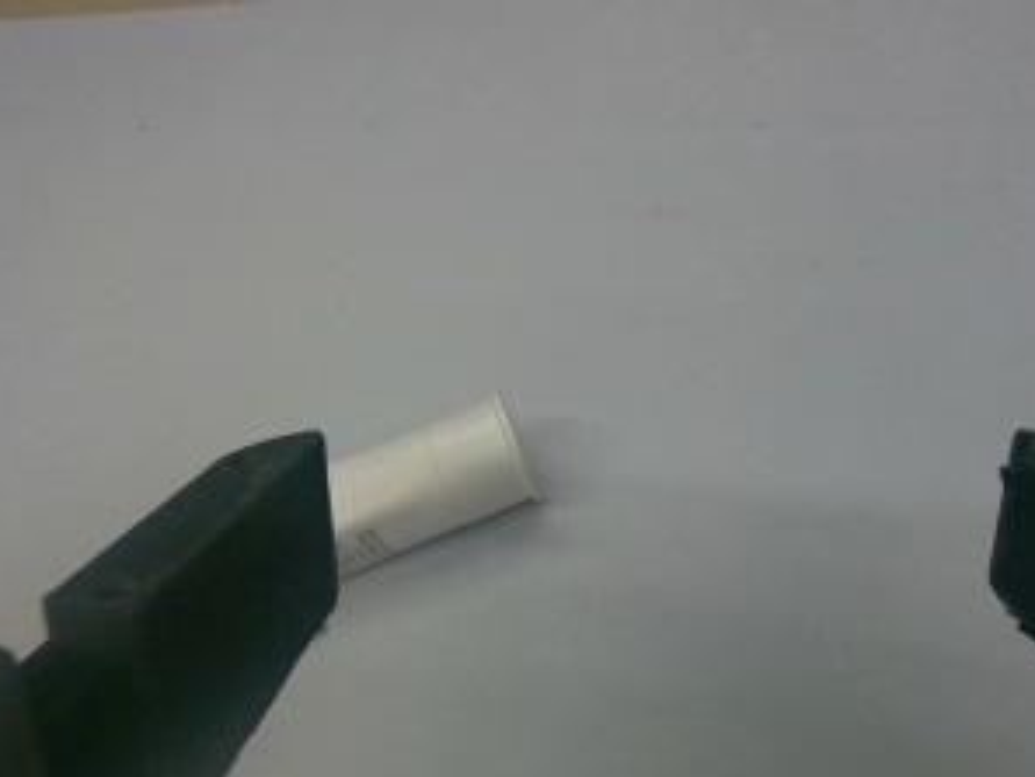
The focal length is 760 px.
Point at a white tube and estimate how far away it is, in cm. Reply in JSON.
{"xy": [447, 475], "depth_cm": 16.3}
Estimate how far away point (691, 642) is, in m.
0.156
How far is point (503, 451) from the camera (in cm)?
16.2
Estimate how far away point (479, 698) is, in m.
0.155
